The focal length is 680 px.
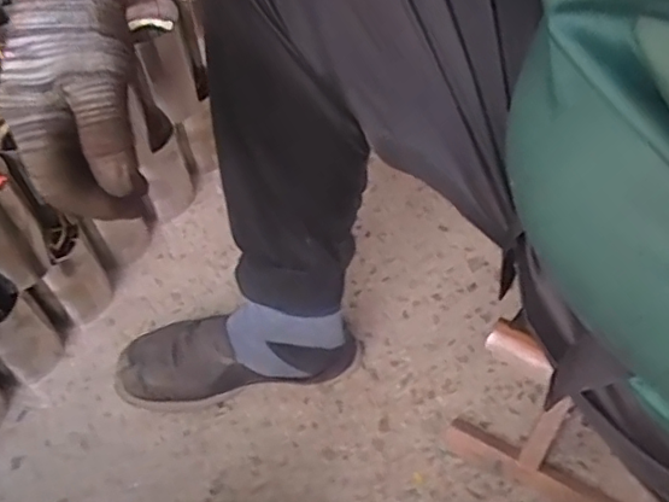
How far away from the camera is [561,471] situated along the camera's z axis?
71.1 cm

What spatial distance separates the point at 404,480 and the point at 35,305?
45.5 centimetres

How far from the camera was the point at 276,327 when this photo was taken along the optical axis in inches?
27.74

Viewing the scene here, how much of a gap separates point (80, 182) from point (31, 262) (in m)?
0.377

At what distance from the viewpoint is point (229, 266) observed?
0.895 m

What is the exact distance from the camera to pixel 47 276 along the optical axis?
0.752 m

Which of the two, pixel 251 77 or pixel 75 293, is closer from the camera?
pixel 251 77

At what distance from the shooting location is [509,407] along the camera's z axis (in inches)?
30.13

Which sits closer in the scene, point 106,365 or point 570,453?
point 570,453

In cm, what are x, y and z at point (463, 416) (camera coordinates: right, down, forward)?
(14.3, 18.5, 76.1)

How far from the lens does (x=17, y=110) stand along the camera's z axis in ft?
1.182

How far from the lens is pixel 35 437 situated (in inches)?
30.18

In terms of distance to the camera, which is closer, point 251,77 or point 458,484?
point 251,77

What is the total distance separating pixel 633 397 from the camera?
0.370 m

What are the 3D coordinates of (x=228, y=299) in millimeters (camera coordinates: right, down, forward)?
(-136, 62, 860)

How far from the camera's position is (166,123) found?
838 mm

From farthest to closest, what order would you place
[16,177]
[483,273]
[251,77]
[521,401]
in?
[483,273] > [521,401] > [16,177] > [251,77]

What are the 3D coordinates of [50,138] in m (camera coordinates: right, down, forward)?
(-0.156, -0.062, 0.367)

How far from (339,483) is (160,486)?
195 millimetres

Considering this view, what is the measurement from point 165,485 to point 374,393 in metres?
0.252

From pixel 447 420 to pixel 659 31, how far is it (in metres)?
0.559

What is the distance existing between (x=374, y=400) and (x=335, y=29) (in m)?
0.462

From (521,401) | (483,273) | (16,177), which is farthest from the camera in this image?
(483,273)
